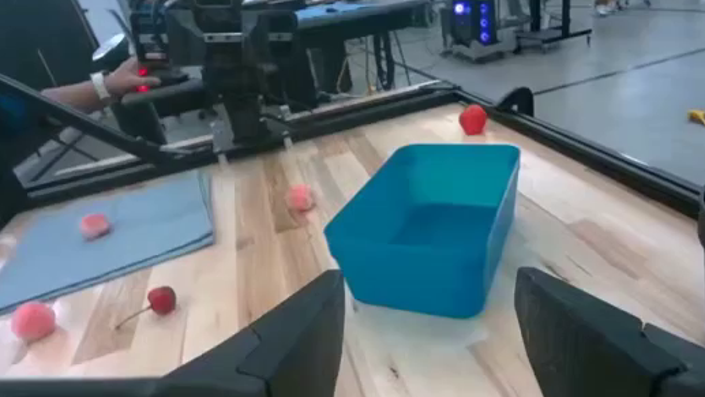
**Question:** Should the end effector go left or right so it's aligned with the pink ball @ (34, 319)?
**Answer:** left

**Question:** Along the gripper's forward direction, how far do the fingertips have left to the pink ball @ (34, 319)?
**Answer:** 224 mm

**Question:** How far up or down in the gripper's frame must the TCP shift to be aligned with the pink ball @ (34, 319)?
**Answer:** down 168 mm

